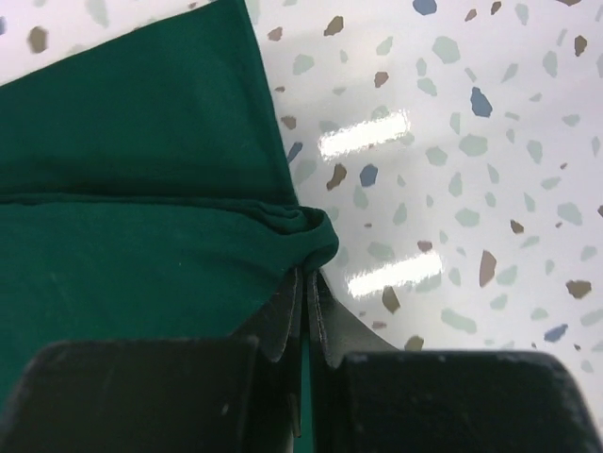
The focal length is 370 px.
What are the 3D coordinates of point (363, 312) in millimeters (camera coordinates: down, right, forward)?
(60, 40, 277)

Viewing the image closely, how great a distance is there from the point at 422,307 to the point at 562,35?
0.683 ft

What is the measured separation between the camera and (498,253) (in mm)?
271

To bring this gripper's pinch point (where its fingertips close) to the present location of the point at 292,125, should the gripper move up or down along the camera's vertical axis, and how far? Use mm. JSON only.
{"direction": "up", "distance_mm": 91}

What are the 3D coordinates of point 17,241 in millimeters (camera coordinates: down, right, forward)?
(6, -199, 250)

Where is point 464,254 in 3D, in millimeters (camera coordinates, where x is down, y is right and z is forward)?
(16, 114, 270)

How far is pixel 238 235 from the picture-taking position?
0.241 m

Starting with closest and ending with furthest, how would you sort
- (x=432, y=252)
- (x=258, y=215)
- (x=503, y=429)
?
(x=503, y=429)
(x=258, y=215)
(x=432, y=252)

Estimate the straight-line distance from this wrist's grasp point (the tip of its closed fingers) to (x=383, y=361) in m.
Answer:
0.117

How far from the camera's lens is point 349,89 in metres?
0.248

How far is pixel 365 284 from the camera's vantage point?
0.895 feet

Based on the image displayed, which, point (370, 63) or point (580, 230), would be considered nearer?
point (370, 63)

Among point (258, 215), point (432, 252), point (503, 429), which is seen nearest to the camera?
point (503, 429)

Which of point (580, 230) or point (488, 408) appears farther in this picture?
point (580, 230)

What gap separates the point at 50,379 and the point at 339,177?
0.775 ft

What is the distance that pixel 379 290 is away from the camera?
0.274 m

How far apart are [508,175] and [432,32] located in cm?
11.0

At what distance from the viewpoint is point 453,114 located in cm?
25.2

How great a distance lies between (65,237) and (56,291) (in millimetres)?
40

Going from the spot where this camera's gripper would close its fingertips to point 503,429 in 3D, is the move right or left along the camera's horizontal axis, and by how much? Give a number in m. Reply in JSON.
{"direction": "right", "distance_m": 0.017}

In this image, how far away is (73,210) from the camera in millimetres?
247

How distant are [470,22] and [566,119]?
9.5cm

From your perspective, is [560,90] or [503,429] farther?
[560,90]

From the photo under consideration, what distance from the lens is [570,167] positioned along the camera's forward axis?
261mm

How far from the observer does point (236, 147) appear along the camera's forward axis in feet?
0.816

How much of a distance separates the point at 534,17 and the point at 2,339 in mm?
428

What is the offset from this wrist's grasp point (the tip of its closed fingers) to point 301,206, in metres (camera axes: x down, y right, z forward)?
(-0.036, -0.004, 0.112)
